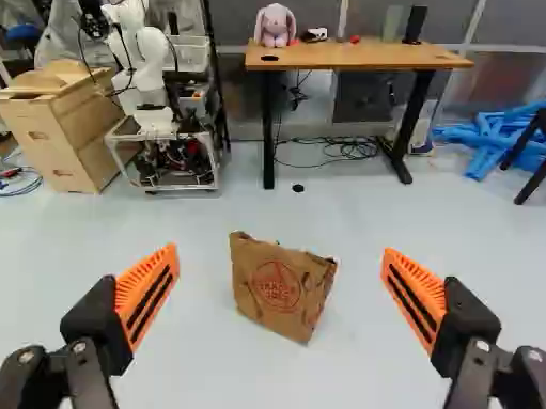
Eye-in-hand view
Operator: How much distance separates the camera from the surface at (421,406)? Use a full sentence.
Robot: From where the picture was taken, the surface at (421,406) is about 79.0 cm away.
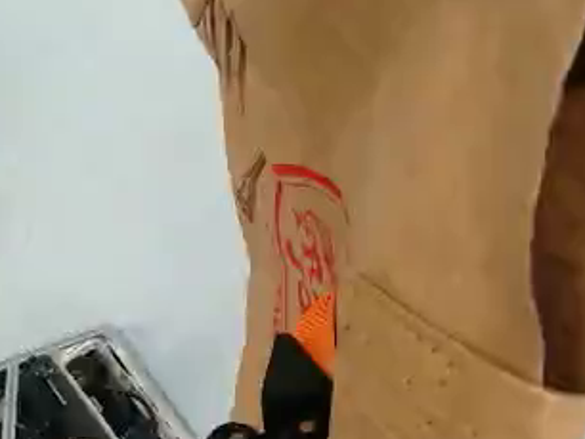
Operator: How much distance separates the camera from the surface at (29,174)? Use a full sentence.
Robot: From where the picture was taken, the surface at (29,174) is about 128.3 cm away.
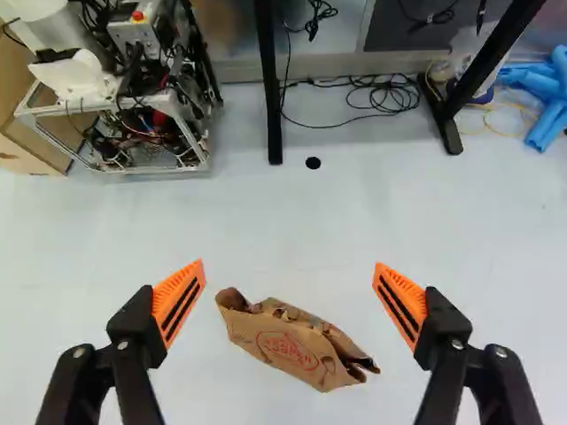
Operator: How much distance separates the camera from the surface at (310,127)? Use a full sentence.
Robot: From where the picture was taken, the surface at (310,127) is about 108.7 cm away.
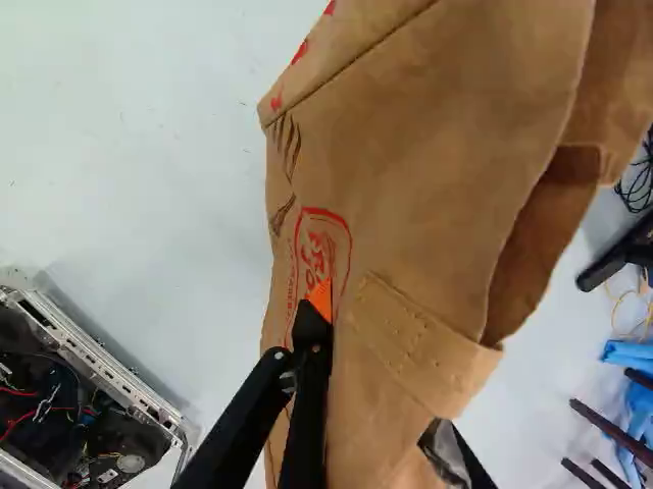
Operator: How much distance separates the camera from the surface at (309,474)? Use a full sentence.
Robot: From where the picture was taken, the surface at (309,474) is about 7.8 cm away.
